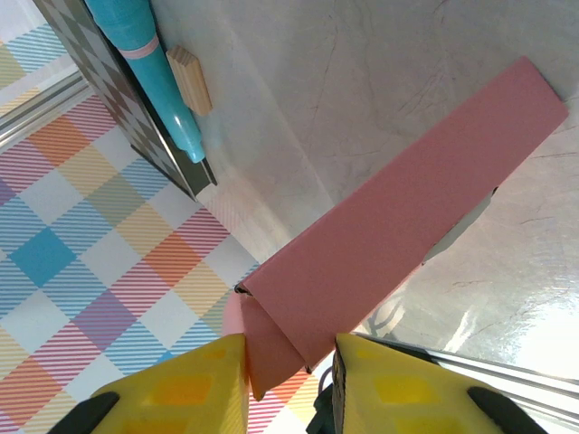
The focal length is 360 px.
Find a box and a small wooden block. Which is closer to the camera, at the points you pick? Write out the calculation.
Box: at (407, 208), depth ≈ 10.7 cm
Small wooden block: at (192, 80), depth ≈ 31.6 cm
Comparison: 10.7 < 31.6
Closer to the camera: box
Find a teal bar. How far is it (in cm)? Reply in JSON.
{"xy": [149, 63], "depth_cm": 31.9}
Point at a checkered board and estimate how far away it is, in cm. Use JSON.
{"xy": [74, 23], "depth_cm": 34.5}
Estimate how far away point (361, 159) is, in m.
0.240
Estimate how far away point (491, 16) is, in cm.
12.5
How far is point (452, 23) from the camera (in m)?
0.136
